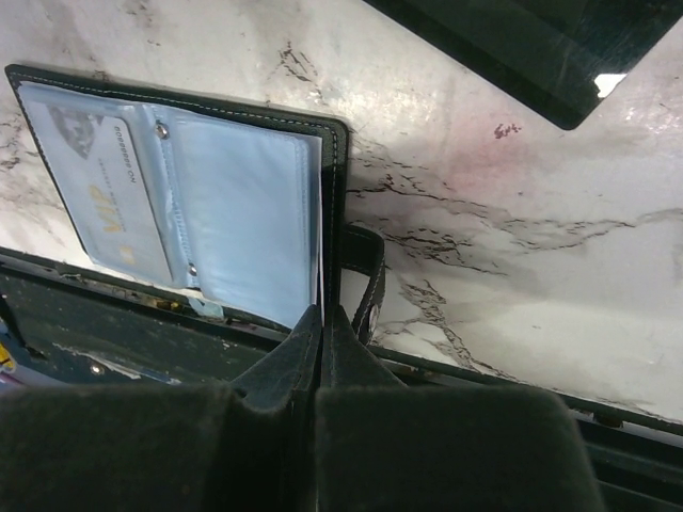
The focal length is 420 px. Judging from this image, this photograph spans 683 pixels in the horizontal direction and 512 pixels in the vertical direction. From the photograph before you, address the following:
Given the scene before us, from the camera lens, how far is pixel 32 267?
0.296 metres

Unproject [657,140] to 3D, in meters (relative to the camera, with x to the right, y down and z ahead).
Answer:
(0.083, -0.031, 0.110)

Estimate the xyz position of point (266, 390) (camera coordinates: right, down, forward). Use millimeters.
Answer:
(-14, 24, 74)

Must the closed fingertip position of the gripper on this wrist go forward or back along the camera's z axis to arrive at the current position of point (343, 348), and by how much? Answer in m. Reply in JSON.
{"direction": "back", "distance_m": 0.050}

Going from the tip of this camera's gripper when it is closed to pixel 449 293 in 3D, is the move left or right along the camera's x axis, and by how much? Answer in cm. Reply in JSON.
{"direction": "right", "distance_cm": 4.8}

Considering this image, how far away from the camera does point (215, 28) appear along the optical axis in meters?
0.139

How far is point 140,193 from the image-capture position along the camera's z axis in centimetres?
18.7

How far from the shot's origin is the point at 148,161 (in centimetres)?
17.5

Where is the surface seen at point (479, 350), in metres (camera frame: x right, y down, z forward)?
(0.057, 0.039, 0.176)

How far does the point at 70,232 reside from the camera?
0.798 feet

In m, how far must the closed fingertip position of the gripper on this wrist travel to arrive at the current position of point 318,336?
0.040

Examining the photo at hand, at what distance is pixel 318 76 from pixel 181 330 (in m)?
0.189

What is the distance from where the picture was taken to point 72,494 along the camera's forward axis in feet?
0.095

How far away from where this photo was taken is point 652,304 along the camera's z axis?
136mm

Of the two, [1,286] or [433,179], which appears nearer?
[433,179]

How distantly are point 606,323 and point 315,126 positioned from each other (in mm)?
124

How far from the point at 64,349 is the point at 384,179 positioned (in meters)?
0.327

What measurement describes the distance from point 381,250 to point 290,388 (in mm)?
92

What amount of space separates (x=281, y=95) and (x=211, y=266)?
93 mm

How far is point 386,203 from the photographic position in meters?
0.152

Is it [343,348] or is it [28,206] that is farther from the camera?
[28,206]

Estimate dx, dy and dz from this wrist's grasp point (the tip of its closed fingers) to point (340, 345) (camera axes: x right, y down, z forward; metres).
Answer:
(0.005, 0.001, -0.047)

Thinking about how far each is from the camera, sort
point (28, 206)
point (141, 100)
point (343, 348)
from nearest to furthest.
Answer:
point (343, 348), point (141, 100), point (28, 206)

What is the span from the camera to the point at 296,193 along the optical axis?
6.23 inches

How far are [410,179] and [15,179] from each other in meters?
0.228

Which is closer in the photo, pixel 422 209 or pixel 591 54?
pixel 591 54

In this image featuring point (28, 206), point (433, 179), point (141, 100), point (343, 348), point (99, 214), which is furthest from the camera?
point (28, 206)
